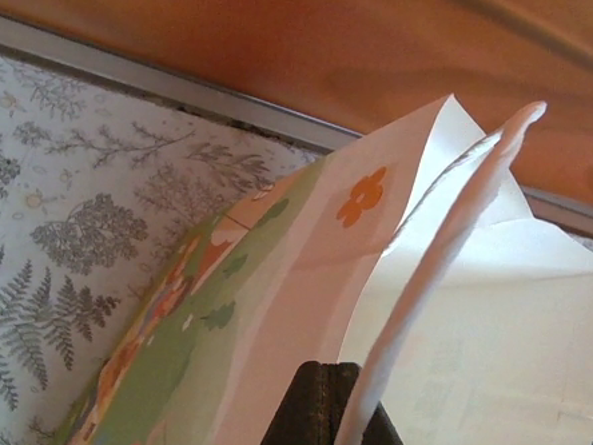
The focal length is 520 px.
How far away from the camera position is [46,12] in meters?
0.384

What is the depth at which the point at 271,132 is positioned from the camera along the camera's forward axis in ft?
1.518

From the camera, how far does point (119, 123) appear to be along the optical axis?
15.61 inches

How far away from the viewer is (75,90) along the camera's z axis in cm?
38.7

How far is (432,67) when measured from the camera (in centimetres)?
41.7

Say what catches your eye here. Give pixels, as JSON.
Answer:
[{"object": "paper bag", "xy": [493, 330]}]

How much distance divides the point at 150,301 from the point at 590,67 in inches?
14.87

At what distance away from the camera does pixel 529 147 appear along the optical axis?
532 millimetres

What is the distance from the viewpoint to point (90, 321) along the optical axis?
1.179 ft

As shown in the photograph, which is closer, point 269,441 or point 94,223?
point 269,441

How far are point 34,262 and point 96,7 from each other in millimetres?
186

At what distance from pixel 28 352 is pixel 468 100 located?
39.6 cm

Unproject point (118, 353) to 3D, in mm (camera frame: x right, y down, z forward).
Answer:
(-112, 83, 336)

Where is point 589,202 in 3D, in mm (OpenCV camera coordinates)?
(379, -26, 654)

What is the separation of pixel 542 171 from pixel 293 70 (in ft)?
1.086

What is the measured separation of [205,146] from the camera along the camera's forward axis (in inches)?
16.73

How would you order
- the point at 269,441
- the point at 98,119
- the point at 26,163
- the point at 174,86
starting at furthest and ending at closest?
the point at 174,86 > the point at 98,119 > the point at 26,163 > the point at 269,441

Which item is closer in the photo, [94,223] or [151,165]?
[94,223]
